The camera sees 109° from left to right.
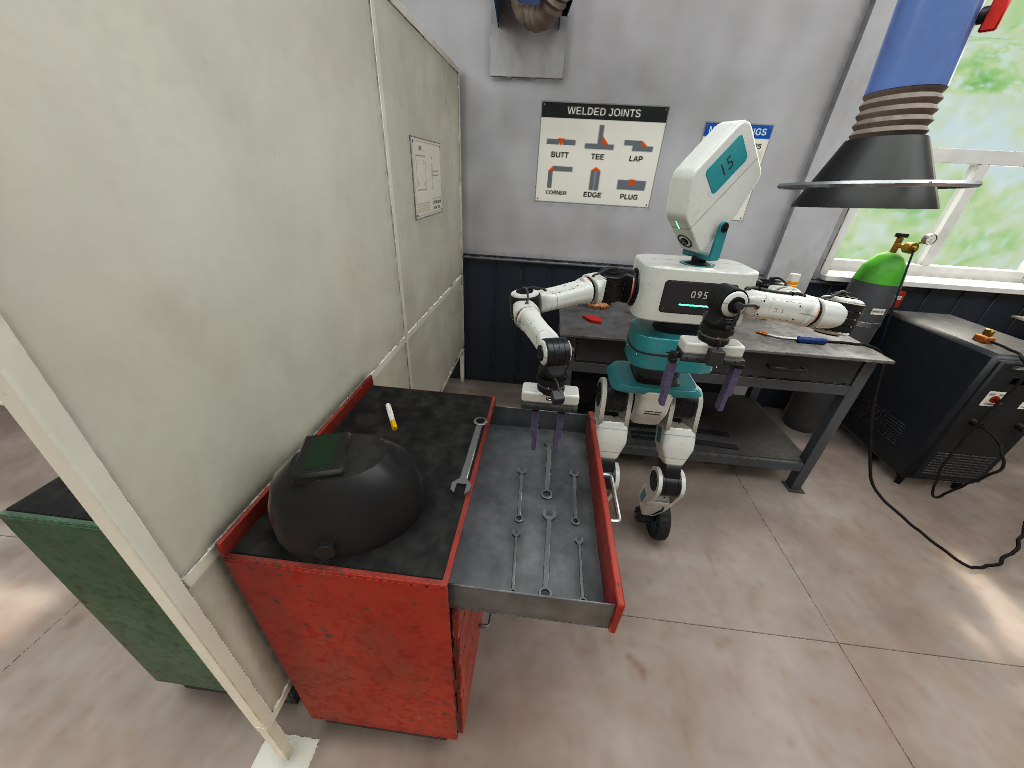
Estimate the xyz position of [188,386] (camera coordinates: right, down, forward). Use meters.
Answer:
(-0.542, 0.004, 0.613)

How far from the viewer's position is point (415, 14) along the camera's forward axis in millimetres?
1936

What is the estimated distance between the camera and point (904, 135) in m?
0.83

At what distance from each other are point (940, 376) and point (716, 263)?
6.343ft

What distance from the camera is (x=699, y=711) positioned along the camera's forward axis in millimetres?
1200

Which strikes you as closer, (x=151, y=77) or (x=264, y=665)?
(x=151, y=77)

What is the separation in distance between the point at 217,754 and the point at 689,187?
203.5cm

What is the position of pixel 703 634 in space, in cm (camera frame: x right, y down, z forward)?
(73.6, 96.3, 140.5)

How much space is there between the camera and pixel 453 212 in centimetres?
219.1

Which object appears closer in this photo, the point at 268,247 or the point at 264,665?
the point at 268,247

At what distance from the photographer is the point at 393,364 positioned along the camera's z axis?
58.48 inches

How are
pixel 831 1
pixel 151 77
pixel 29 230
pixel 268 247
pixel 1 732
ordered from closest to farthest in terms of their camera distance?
1. pixel 29 230
2. pixel 151 77
3. pixel 268 247
4. pixel 1 732
5. pixel 831 1

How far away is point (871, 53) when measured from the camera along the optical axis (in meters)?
1.80

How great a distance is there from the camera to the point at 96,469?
1.597 feet

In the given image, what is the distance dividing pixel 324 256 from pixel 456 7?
1.90 metres

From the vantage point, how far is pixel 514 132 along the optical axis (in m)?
2.15

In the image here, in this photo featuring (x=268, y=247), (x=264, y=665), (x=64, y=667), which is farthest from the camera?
(x=64, y=667)

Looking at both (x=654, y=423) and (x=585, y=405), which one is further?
(x=585, y=405)

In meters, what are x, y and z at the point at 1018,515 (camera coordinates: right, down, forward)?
(2.793, 0.725, 2.016)

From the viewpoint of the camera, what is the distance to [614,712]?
1.19 meters

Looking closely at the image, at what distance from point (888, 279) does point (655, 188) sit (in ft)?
4.55

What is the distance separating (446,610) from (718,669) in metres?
1.20

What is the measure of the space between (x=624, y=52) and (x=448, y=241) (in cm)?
134.7
